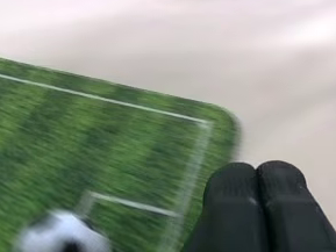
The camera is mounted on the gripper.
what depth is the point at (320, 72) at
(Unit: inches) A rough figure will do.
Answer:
Its depth is about 8 inches.
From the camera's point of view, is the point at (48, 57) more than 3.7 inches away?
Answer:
Yep
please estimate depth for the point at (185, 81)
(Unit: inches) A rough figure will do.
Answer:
About 8 inches from the camera.
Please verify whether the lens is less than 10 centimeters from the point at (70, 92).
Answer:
Nope
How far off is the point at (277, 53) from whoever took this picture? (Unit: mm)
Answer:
I'd say 222 millimeters.
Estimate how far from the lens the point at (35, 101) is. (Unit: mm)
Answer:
I'd say 186 millimeters.
